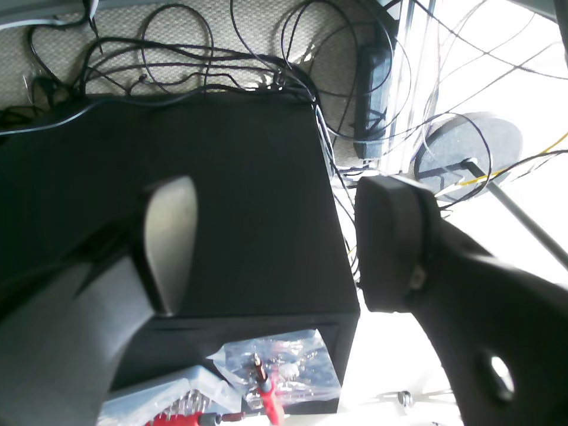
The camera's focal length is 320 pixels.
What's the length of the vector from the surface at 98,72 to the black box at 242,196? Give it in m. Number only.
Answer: 0.456
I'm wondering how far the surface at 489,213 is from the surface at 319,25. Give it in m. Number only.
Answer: 0.605
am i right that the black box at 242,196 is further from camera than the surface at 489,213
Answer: no
